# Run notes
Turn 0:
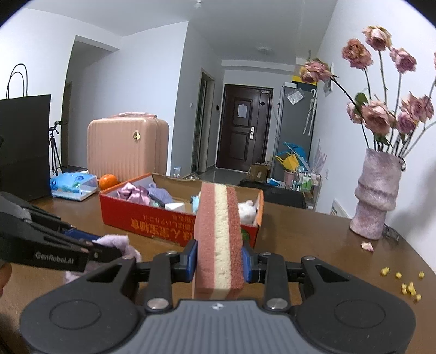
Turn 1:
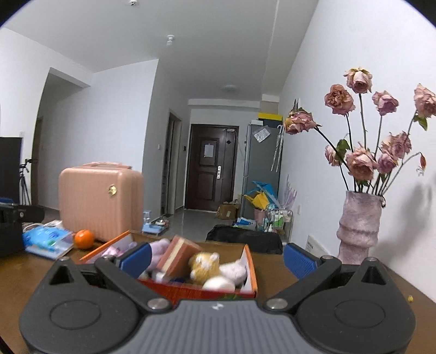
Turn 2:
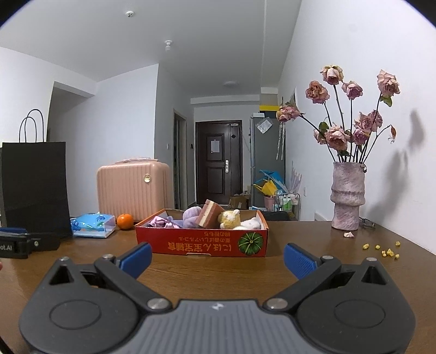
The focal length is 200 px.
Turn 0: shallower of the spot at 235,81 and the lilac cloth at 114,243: the lilac cloth at 114,243
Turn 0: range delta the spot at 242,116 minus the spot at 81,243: 4.4 metres
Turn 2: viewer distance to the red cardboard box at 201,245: 0.5 metres
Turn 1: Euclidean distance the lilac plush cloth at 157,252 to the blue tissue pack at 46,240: 0.3 metres
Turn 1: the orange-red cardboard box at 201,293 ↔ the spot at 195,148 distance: 4.8 metres
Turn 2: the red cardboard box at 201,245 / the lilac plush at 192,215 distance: 0.1 metres
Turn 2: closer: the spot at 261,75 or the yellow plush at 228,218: the yellow plush at 228,218
